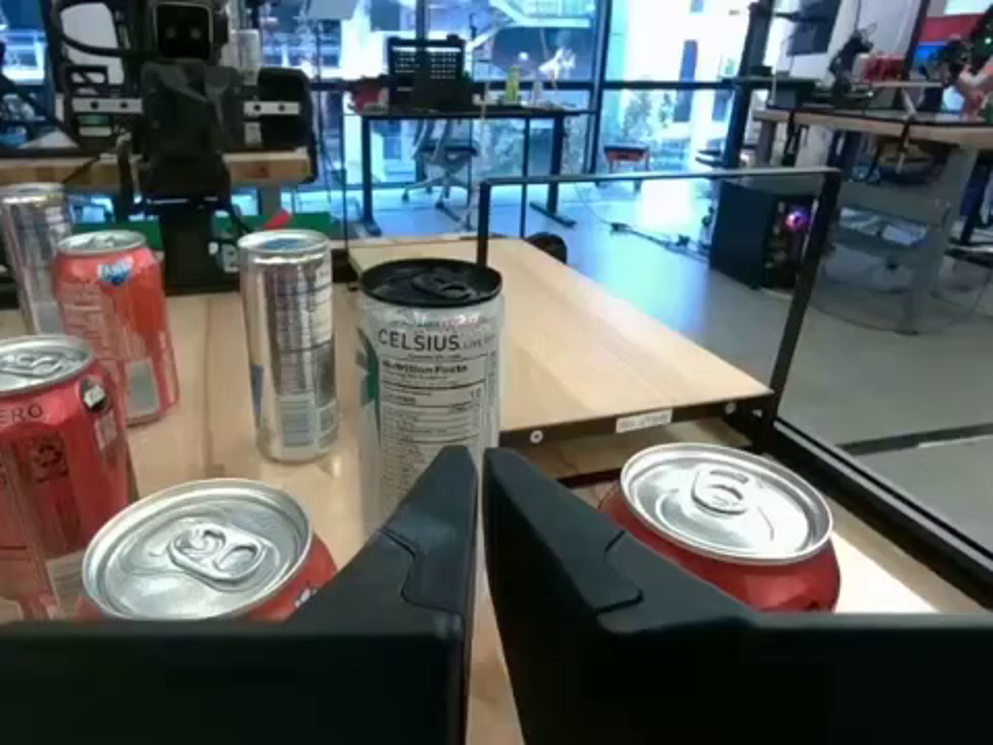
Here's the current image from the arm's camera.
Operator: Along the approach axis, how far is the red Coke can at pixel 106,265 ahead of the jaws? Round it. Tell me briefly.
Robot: About 31 cm.
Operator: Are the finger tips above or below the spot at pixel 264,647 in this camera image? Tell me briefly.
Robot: In the camera image, the finger tips are above the spot at pixel 264,647.
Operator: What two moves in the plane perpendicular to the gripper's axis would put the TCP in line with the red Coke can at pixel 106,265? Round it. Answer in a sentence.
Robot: You'd move 21 cm left and 3 cm down.
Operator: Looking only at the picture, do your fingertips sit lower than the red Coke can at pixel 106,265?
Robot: Yes.
